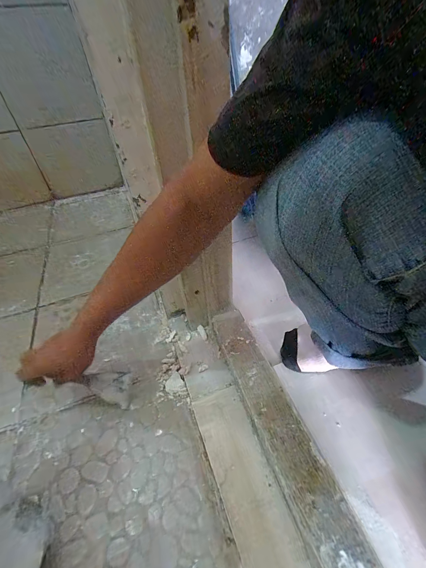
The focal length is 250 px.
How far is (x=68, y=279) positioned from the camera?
733 millimetres

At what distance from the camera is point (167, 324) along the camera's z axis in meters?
0.593

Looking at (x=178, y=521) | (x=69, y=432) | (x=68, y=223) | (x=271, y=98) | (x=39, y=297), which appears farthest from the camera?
(x=68, y=223)

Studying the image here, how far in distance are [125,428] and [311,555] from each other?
1.027ft

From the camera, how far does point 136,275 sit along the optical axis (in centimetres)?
31.9

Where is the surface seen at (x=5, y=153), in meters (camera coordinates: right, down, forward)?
(-0.727, -0.459, 0.895)

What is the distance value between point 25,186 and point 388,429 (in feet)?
4.528

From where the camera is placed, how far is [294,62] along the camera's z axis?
7.18 inches

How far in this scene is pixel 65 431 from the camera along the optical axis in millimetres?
447

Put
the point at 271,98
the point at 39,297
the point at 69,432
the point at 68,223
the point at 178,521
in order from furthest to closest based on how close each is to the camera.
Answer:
the point at 68,223, the point at 39,297, the point at 69,432, the point at 178,521, the point at 271,98

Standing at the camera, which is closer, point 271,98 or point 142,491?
point 271,98

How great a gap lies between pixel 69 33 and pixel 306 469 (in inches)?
24.33

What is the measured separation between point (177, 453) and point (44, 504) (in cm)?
19.8

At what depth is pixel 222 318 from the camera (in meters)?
0.523

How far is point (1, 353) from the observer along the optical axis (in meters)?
0.578

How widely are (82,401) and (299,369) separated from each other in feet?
1.347

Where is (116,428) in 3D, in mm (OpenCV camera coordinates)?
(-168, 252, 444)

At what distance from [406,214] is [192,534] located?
47.5cm

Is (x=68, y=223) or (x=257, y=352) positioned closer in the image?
(x=257, y=352)

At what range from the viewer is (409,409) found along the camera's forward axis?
42.1 centimetres

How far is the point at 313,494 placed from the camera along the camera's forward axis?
1.053ft

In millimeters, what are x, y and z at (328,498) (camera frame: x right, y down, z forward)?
(144, 267, 318)
